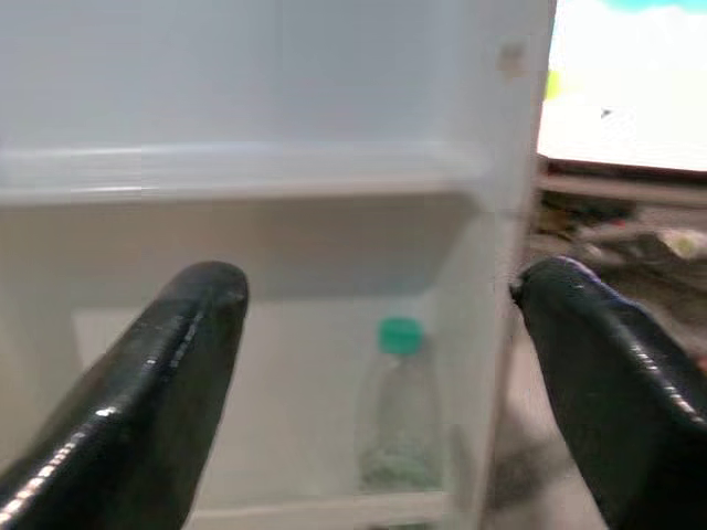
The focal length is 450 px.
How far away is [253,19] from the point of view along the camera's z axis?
22.7 centimetres

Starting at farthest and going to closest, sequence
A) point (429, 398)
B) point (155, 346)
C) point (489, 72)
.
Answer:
point (429, 398) > point (489, 72) > point (155, 346)

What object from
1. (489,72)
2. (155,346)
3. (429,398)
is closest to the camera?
(155,346)

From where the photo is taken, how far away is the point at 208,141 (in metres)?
0.25

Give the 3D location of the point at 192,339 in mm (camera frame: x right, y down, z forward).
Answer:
(-25, 12, 70)

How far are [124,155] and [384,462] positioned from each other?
275 mm

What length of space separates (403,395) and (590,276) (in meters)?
0.25

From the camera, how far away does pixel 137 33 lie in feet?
0.75

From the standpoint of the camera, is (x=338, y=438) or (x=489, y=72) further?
(x=338, y=438)

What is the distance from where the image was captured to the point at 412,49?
0.24 m

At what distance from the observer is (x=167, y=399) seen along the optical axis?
0.06m

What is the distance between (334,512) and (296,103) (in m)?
0.29

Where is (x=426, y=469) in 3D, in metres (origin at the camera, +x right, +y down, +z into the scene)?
(0.055, 0.154, 0.327)

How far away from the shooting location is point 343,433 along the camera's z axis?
13.07 inches

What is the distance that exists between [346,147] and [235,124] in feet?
0.20

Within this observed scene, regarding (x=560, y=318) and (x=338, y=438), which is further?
(x=338, y=438)

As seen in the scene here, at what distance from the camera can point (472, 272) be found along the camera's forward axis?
0.26m

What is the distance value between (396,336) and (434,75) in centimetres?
16.1

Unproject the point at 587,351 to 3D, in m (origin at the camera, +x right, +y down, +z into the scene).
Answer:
(0.041, 0.016, 0.077)

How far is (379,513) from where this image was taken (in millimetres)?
325

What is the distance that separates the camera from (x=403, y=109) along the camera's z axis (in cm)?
24.9

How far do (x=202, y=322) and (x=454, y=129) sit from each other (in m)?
0.21

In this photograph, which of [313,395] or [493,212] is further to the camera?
[313,395]
